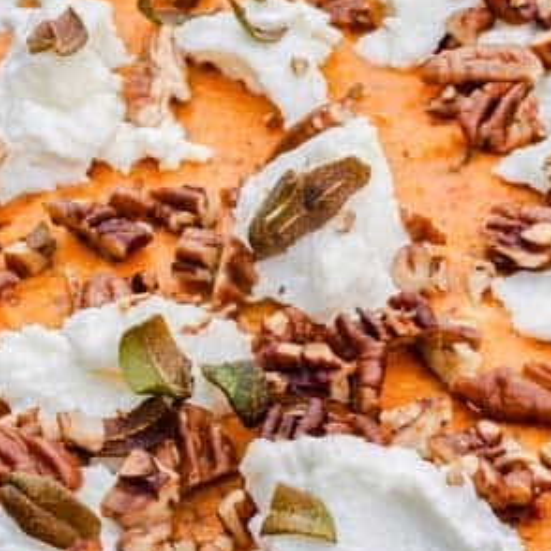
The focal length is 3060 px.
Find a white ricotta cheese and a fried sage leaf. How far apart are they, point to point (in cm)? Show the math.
White ricotta cheese: at (375, 533), depth ≈ 63.0 cm
Fried sage leaf: at (304, 203), depth ≈ 69.3 cm
Difference in the image plane ≈ 6.9 cm
Depth difference = 69.3 − 63.0 = 6.3 cm
Distance = √(difference in the image plane² + depth difference²) = √(6.9² + 6.3²) = 9.3 cm
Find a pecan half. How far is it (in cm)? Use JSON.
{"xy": [12, 448], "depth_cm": 65.3}
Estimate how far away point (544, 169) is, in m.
0.720
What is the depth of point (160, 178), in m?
0.729
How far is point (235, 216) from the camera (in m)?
0.711
